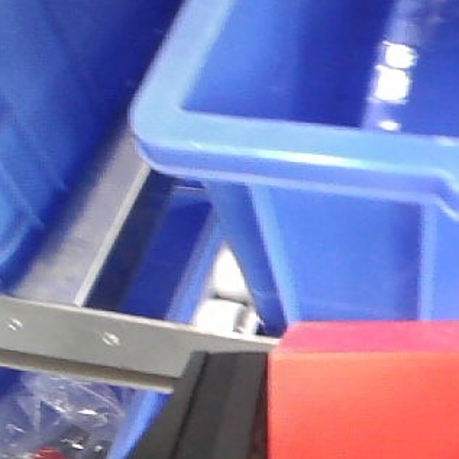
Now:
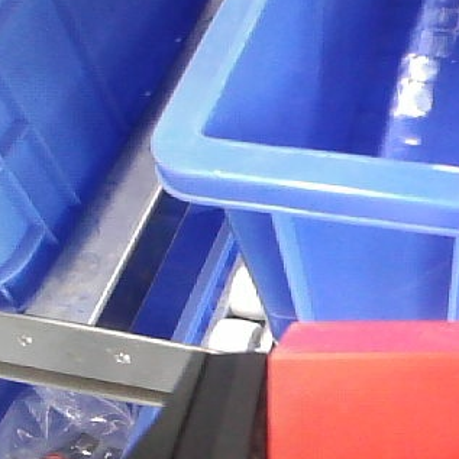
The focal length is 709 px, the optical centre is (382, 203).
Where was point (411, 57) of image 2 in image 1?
[389, 45]
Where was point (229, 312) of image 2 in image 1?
[214, 292]
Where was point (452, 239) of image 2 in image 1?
[421, 206]
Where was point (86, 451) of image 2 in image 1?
[77, 444]
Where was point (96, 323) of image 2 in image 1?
[84, 304]
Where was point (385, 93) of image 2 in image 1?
[364, 80]
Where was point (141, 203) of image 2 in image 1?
[125, 189]
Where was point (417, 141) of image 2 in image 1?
[395, 125]
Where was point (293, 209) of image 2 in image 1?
[269, 178]
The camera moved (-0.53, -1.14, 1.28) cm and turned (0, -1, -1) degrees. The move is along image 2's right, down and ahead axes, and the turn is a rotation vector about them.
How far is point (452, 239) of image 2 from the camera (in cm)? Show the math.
Same point in image 1: (421, 206)
Lens distortion: small
Corrected for the turn = (421, 206) rotated by (0, 1, 1) degrees = (433, 207)
Shift in y = 207 - 239 = -32 px
Pixels from centre = 207 - 203 = 4 px
Depth = (focal length * move down - pixels from centre * move ahead) / shift = (709 * (-1.14) - 4 * 1.28) / (-32) = (-808.26 - 5.12) / (-32) = -813.38 / (-32) = 25.4 cm
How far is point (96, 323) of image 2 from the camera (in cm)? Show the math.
Same point in image 1: (84, 304)
Lens distortion: small
Corrected for the turn = (84, 304) rotated by (0, 1, 1) degrees = (97, 298)
Shift in y = 298 - 323 = -25 px
Pixels from centre = 298 - 203 = 95 px
Depth = (focal length * move down - pixels from centre * move ahead) / shift = (709 * (-1.14) - 95 * 1.28) / (-25) = (-808.26 - 121.6) / (-25) = -929.86 / (-25) = 37.2 cm
